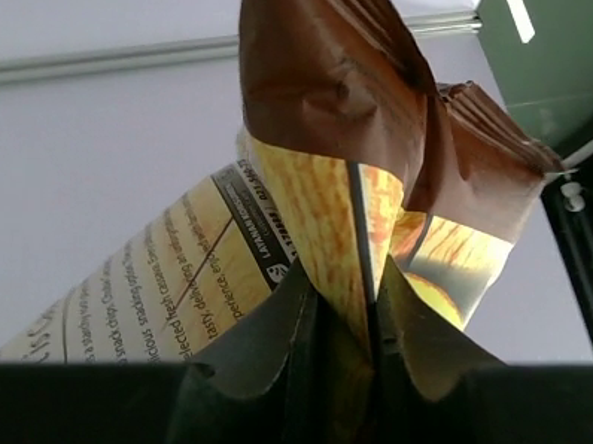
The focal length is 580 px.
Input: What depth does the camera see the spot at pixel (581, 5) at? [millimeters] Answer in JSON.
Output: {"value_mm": 2370}
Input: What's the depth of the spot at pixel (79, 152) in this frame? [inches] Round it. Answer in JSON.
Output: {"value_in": 35}
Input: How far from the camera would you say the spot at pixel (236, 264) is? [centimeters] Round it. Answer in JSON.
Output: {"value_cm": 17}
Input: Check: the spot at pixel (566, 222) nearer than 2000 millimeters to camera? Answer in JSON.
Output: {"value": false}
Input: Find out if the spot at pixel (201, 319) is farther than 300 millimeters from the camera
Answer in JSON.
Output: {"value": false}
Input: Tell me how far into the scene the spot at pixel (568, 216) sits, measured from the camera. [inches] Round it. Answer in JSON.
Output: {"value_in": 123}
